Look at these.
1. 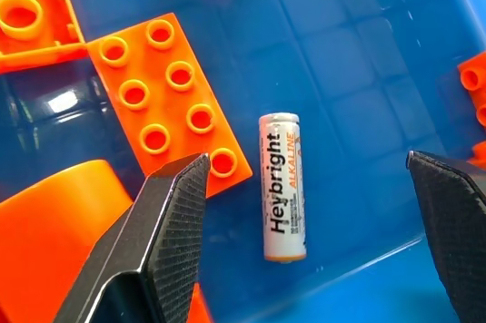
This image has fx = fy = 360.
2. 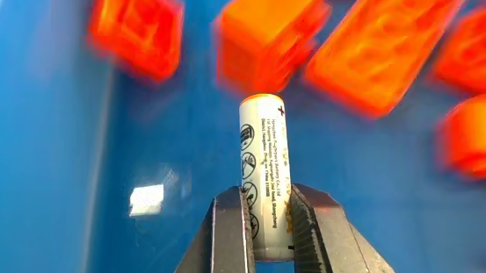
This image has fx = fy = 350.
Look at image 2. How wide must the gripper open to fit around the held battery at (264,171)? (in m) Approx. 0.014 meters.
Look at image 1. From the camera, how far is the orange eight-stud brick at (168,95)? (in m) Approx. 0.114 meters.
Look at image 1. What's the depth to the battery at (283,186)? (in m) Approx. 0.120 meters.
